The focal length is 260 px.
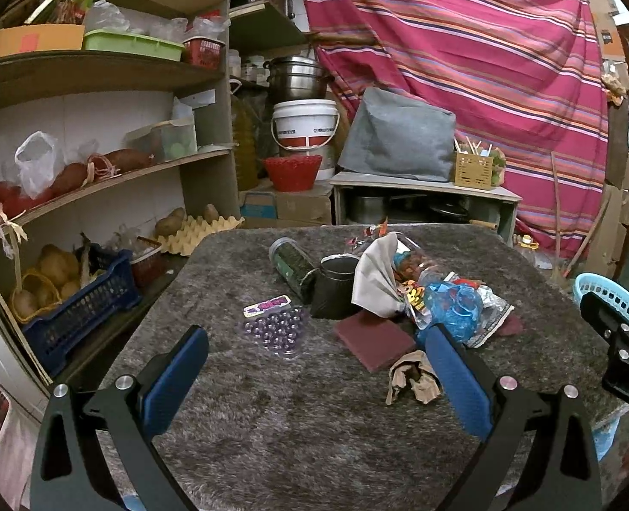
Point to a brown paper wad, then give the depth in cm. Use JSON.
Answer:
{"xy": [414, 377], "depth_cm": 21.9}

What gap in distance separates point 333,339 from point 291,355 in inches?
2.21

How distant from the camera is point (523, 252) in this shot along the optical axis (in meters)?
1.01

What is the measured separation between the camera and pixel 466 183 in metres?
0.85

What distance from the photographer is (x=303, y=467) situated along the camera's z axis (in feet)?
0.54

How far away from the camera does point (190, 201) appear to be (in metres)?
0.98

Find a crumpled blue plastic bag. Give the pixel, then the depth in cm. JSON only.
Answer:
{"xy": [454, 309], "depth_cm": 20.7}

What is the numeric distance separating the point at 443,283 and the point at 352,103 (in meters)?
1.24

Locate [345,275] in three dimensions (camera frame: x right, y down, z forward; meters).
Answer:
(0.037, 0.024, 0.313)

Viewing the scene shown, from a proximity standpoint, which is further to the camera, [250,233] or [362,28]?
[362,28]

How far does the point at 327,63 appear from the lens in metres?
1.09

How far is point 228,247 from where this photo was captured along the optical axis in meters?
0.56

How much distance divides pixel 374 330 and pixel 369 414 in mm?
108

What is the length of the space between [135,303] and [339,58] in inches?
53.86

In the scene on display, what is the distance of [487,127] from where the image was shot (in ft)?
3.30

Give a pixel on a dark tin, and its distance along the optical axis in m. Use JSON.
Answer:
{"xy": [337, 287], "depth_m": 0.320}

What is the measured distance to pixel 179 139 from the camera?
669 millimetres

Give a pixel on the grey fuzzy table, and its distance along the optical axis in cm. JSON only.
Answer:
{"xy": [294, 430], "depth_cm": 19.7}

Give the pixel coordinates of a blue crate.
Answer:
[85,306]

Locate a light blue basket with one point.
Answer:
(610,298)

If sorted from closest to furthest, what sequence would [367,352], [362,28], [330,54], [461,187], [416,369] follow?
[416,369], [367,352], [461,187], [362,28], [330,54]

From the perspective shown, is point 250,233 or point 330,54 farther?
point 330,54

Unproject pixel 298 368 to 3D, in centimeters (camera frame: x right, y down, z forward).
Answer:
(-1.7, 12.3, 26.9)
